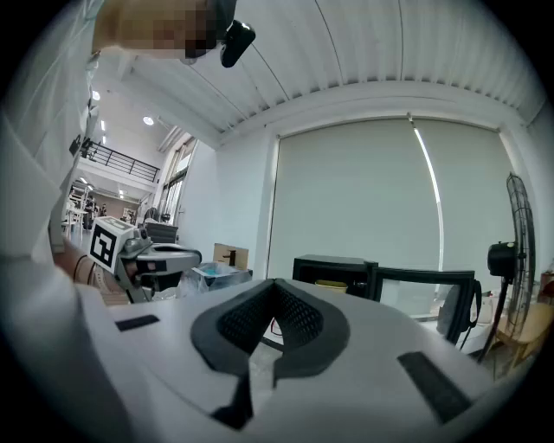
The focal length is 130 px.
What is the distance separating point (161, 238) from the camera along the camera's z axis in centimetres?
155.8

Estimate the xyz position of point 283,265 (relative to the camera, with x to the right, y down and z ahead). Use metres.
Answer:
(0.078, 0.524, 1.398)

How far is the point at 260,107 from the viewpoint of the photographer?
5.271ft

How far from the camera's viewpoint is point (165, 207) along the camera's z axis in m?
3.96

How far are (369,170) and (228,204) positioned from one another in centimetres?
172.2

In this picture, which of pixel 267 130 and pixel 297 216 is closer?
pixel 297 216

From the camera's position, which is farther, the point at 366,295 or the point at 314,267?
the point at 314,267

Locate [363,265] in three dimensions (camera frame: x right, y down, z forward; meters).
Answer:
(0.385, 0.208, 0.493)

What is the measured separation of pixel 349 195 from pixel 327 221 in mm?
336

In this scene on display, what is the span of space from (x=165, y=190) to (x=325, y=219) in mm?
6054

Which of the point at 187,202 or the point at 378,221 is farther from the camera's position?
the point at 187,202

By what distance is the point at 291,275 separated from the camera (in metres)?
1.33

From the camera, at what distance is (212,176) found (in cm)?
205.2

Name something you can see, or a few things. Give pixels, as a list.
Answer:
- yellow container [331, 285]

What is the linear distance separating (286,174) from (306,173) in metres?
0.26

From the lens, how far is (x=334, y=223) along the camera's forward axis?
4.012ft

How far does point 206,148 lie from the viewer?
2499 mm

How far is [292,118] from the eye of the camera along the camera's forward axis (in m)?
1.49
